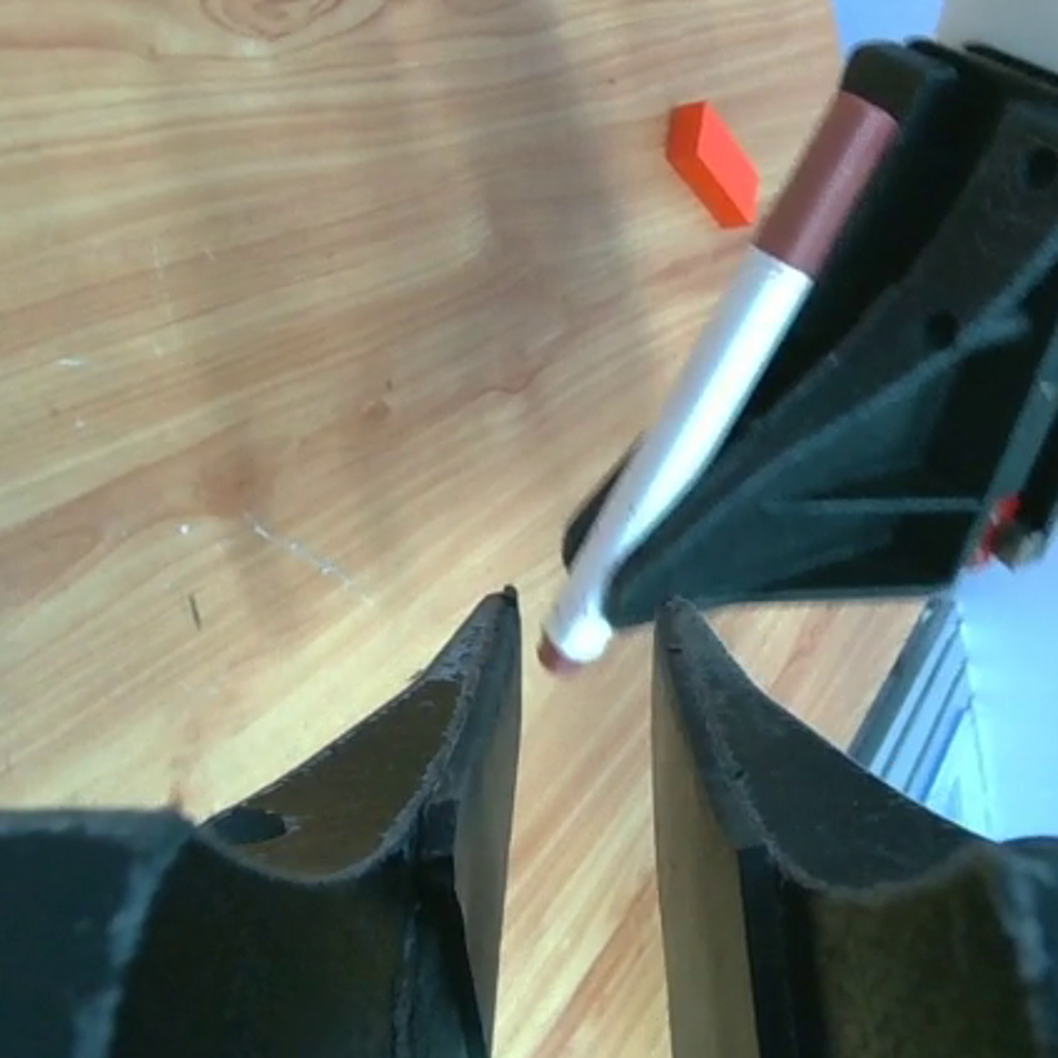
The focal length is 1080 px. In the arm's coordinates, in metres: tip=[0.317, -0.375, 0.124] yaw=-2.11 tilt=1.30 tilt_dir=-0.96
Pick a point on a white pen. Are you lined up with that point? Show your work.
White pen: pixel (817, 200)
Spot straight below the gripper: (123, 634)
Gap right in the picture: about 0.058 m
Gap up in the picture: about 0.081 m
Picture right, in the arm's axes = (cos(yaw), sin(yaw)) = (cos(-2.11), sin(-2.11)) = (-0.513, -0.858)
Picture up, in the arm's axes = (-sin(yaw), cos(yaw)) = (0.858, -0.513)
Move = gap right * picture right + gap up * picture up = 0.058 * (-0.513, -0.858) + 0.081 * (0.858, -0.513) = (0.040, -0.091) m
Target = tip + move = (0.317, -0.375) + (0.040, -0.091) = (0.357, -0.466) m
Distance to move = sqrt(0.040^2 + (-0.091)^2) = 0.099 m
Lined up (within 0.02 m)? 0.099 >= 0.02, so no
